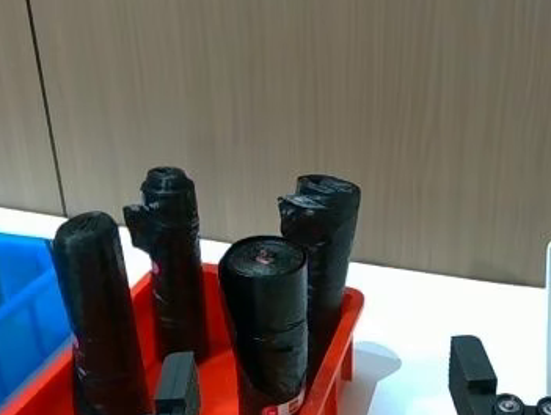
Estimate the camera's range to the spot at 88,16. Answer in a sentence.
It's 25.7 inches away.
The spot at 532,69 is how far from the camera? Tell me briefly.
Roughly 20.3 inches.
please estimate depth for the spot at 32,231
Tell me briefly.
29.5 inches.
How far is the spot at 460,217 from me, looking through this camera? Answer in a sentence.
I'd say 23.5 inches.
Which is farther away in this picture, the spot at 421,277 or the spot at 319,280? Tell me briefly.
The spot at 421,277, by depth.
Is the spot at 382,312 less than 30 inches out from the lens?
yes
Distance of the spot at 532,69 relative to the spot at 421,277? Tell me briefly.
About 9.1 inches.
